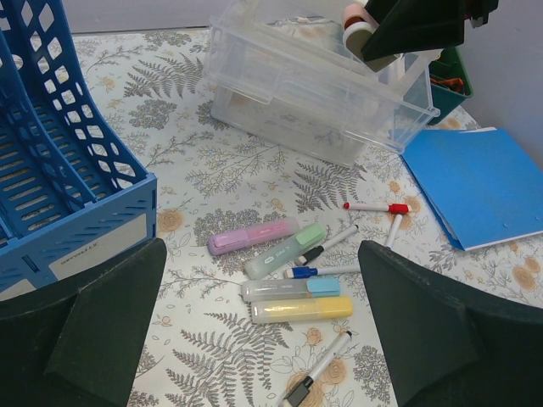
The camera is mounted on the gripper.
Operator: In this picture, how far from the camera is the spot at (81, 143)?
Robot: Somewhere near 0.387 m.
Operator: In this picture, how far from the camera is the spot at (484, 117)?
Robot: Somewhere near 0.738 m.
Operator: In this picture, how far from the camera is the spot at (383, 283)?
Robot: Somewhere near 0.121 m.
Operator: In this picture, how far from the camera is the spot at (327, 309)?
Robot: Somewhere near 0.374 m.
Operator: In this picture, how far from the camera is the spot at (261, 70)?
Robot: Somewhere near 0.361 m.
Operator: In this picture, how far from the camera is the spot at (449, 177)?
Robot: Somewhere near 0.571 m.
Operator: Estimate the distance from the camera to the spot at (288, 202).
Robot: Roughly 0.458 m from the viewpoint.
